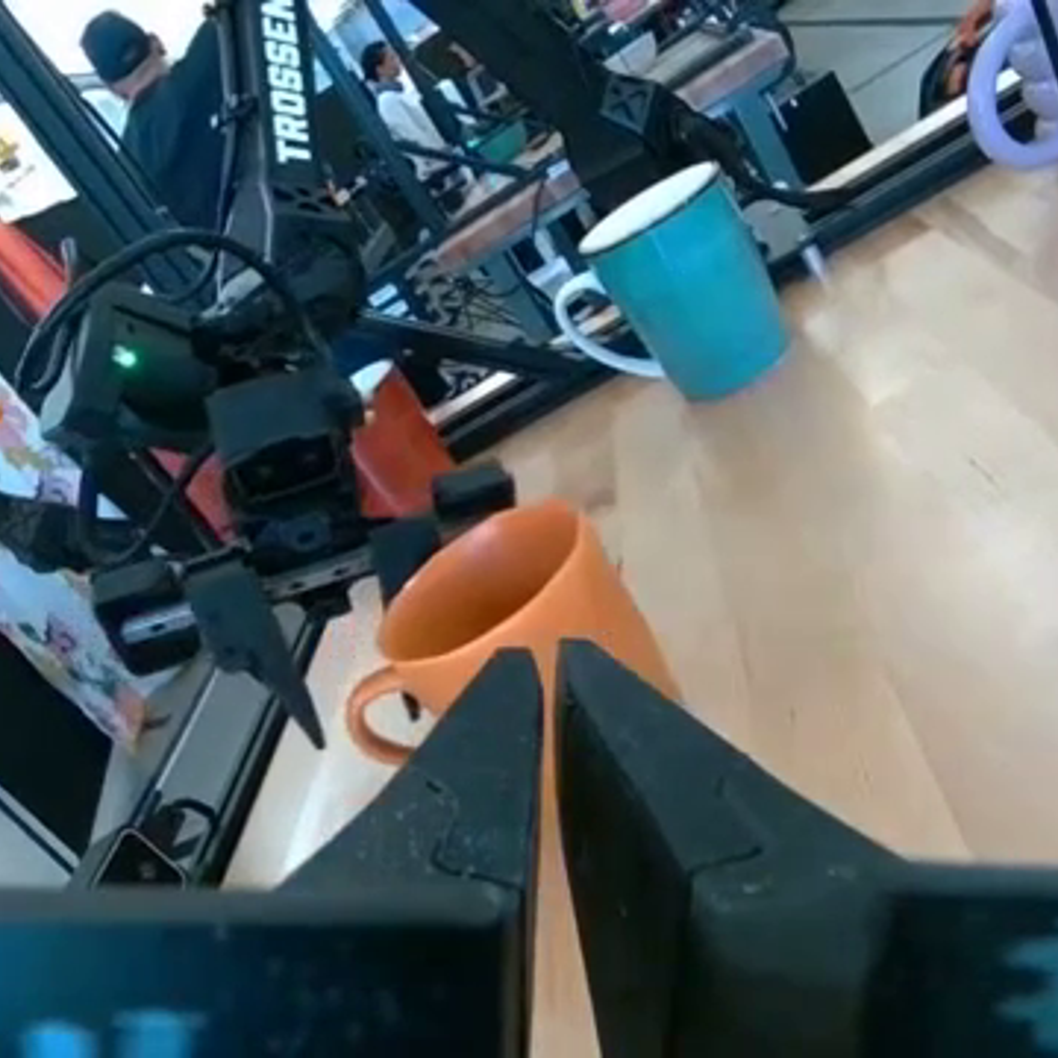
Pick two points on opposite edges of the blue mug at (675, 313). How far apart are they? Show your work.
Physical span ≈ 13.1 cm
Opposite edges: (617, 209), (720, 394)
Apparent span = √((720 − 617)² + (394 − 209)²) = 212 px
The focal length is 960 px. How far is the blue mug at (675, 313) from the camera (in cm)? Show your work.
Distance from the camera = focal length × physical span / apparent span = 960 × 13.1 / 212 = 59.3 cm
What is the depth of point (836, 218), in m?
0.686
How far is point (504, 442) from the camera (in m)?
0.783
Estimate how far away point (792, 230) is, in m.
0.699
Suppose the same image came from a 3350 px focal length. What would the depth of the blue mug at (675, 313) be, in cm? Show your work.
Distance from the camera = focal length × physical span / apparent span = 3350 × 13.1 / 212 = 207.0 cm
